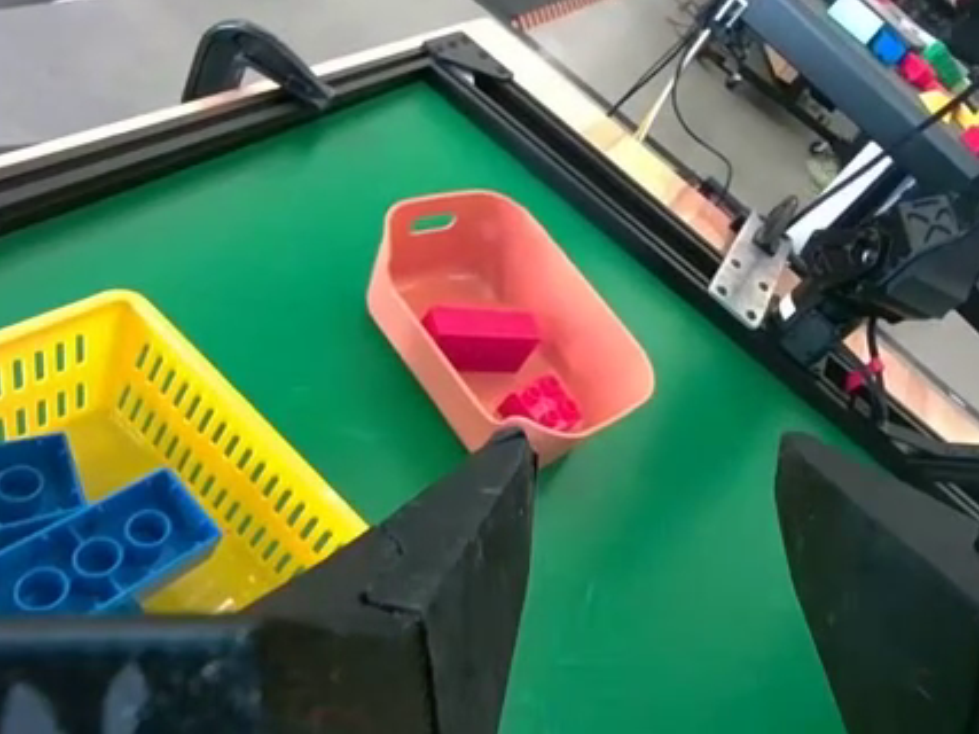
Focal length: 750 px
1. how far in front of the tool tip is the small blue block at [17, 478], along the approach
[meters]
About 0.120m.
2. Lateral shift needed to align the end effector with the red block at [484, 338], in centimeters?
Left by 6.9cm.
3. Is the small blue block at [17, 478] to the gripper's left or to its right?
Left.
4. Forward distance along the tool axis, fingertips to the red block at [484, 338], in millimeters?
About 282mm.
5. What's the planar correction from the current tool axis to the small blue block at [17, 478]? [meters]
Left by 0.205m / down by 0.076m.
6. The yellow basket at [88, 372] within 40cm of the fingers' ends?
Yes.
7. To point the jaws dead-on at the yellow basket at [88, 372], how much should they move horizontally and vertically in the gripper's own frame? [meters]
Left by 0.202m / down by 0.054m.
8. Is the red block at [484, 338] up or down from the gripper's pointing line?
Down.
